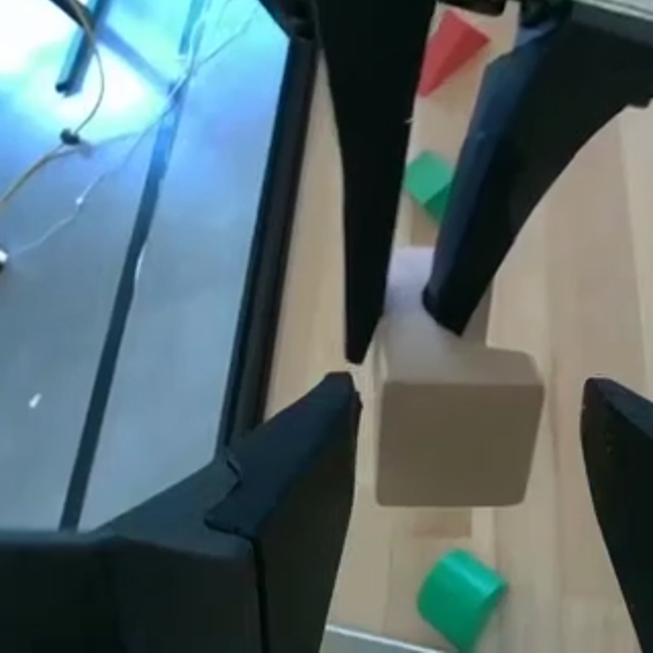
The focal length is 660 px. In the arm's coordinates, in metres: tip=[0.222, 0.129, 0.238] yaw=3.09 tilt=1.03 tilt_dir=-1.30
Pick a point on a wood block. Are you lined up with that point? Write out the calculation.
Wood block: at (458, 388)
Where the gripper would land if lowered straight down: (533, 462)
Error right in the image ≈ -0.007 m
Error up in the image ≈ 0.010 m
Image right, in the arm's axes = (cos(yaw), sin(yaw)) = (cos(3.09), sin(3.09)) = (-0.999, 0.052)
Image up, in the arm's axes = (-sin(yaw), cos(yaw)) = (-0.052, -0.999)
Move = error right * image right + error up * image up = -0.007 * (-0.999, 0.052) + 0.010 * (-0.052, -0.999) = (0.006, -0.010) m
New position = tip + move = (0.222, 0.129) + (0.006, -0.010) = (0.228, 0.119) m
Length of the move = sqrt(0.006^2 + (-0.010)^2) = 0.012 m
Lined up (within 0.02 m)? 0.012 < 0.02, so yes
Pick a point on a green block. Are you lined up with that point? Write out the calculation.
Green block: at (462, 590)
Where the gripper would land if lowered straight down: (533, 462)
Error right in the image ≈ -0.103 m
Error up in the image ≈ 0.015 m, ignoring height (the point only appears below the landing spot because of the viewpoint)
Image right, in the arm's axes = (cos(yaw), sin(yaw)) = (cos(3.09), sin(3.09)) = (-0.999, 0.052)
Image up, in the arm's axes = (-sin(yaw), cos(yaw)) = (-0.052, -0.999)
Move = error right * image right + error up * image up = -0.103 * (-0.999, 0.052) + 0.015 * (-0.052, -0.999) = (0.102, -0.020) m
New position = tip + move = (0.222, 0.129) + (0.102, -0.020) = (0.324, 0.109) m
Length of the move = sqrt(0.102^2 + (-0.020)^2) = 0.104 m
Lined up (within 0.02 m)? 0.104 >= 0.02, so no
